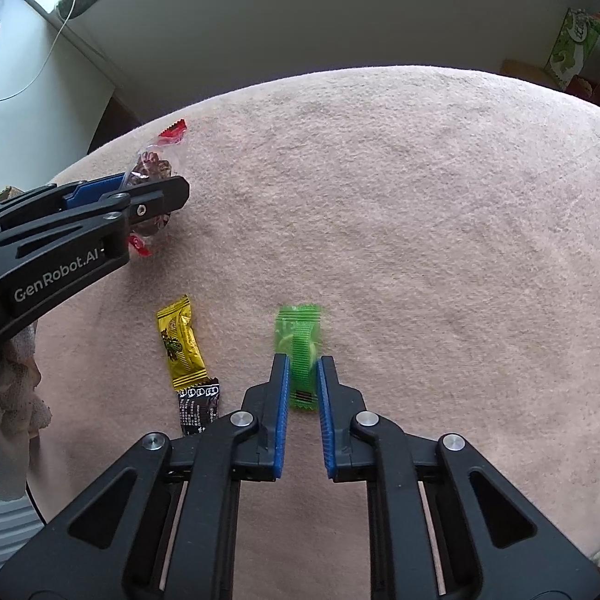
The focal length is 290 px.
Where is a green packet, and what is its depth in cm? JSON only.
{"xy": [296, 323], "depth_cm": 12.8}
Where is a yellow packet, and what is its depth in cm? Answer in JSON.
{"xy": [186, 363], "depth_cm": 13.5}
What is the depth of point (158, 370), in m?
0.146
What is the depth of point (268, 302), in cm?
13.8
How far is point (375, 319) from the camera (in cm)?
12.5
